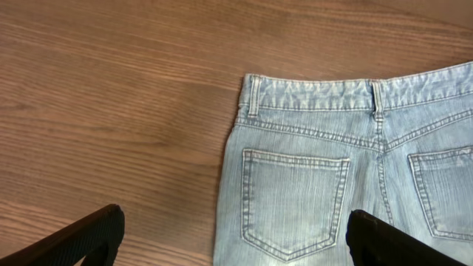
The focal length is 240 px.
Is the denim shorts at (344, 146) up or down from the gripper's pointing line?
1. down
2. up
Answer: 1
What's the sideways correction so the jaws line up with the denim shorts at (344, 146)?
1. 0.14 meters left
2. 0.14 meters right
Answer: 2
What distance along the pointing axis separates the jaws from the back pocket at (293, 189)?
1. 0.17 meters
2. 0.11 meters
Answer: 1
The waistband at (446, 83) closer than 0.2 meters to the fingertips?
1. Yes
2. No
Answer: 2
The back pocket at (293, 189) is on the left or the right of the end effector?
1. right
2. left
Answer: 1
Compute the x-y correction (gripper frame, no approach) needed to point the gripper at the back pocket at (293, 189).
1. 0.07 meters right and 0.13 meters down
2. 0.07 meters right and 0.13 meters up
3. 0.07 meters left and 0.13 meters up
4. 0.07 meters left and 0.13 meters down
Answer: 1
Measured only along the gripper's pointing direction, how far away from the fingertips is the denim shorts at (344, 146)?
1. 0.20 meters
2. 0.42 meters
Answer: 1
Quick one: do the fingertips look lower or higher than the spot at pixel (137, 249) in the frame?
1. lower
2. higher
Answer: 2
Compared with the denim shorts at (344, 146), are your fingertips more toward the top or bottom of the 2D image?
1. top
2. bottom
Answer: 2
